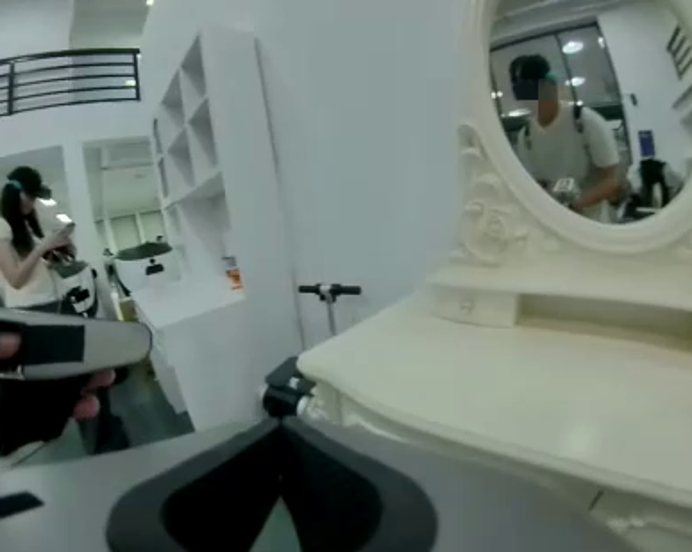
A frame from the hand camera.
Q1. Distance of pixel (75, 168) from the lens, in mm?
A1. It's roughly 1776 mm from the lens.

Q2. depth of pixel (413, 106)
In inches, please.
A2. The camera is 25.1 in from pixel (413, 106).

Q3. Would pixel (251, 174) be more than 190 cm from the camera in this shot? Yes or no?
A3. No

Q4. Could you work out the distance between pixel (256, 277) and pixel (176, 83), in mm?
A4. Roughly 1142 mm.

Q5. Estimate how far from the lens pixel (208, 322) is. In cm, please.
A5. It's about 87.3 cm away.

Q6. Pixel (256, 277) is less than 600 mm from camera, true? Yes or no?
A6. No

